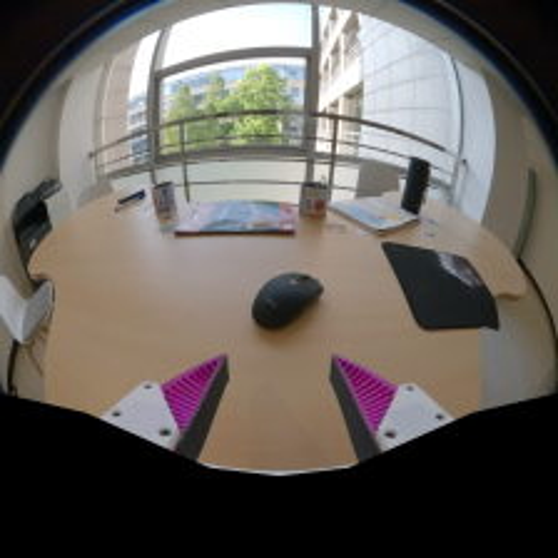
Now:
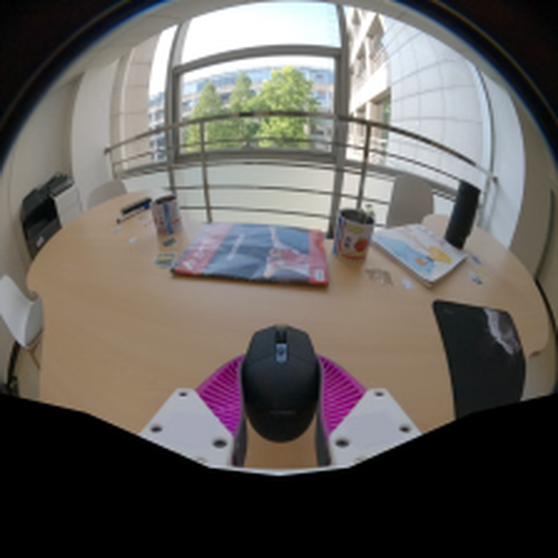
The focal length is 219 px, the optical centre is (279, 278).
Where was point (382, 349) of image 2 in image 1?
[338, 267]
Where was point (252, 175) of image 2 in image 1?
[229, 171]
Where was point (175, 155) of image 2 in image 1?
[156, 156]
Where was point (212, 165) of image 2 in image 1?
[192, 163]
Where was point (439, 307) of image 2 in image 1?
[388, 247]
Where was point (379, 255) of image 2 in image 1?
[337, 215]
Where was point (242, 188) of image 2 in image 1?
[220, 183]
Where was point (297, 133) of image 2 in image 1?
[271, 130]
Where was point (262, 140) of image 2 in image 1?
[237, 138]
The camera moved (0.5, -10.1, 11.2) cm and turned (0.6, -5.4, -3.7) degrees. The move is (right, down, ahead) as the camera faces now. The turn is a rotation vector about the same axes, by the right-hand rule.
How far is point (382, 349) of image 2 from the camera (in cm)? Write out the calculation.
Same point in image 1: (338, 267)
Lens distortion: too large to triangulate
Estimated depth ≈ 25.2 cm
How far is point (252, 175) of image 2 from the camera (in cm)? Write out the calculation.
Same point in image 1: (229, 171)
Lens distortion: too large to triangulate
Estimated depth ≈ 164.5 cm
